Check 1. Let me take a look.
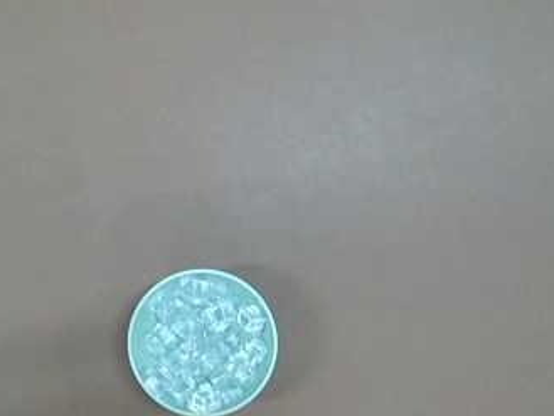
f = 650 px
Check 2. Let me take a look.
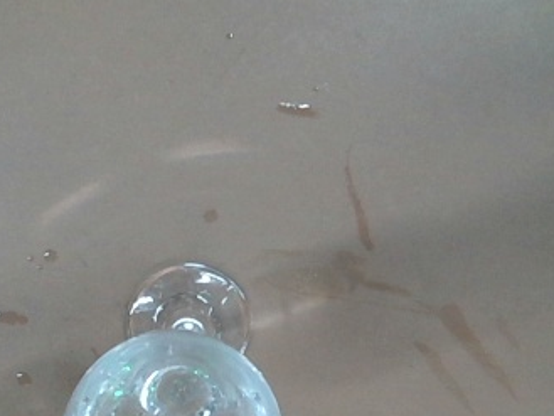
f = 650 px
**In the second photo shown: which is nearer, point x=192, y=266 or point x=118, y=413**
I'd say point x=118, y=413.

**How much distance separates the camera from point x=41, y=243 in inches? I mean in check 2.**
13.7 in or so.

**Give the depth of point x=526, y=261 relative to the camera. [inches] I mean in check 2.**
It's roughly 14.7 in from the lens.

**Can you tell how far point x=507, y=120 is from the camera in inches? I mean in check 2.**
Depth: 14.3 in.

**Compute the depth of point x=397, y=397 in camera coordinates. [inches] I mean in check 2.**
14.9 in or so.

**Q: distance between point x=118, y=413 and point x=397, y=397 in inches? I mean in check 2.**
I get 9.7 in.

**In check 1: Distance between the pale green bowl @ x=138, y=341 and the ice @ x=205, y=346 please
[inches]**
They're about 2.4 in apart.

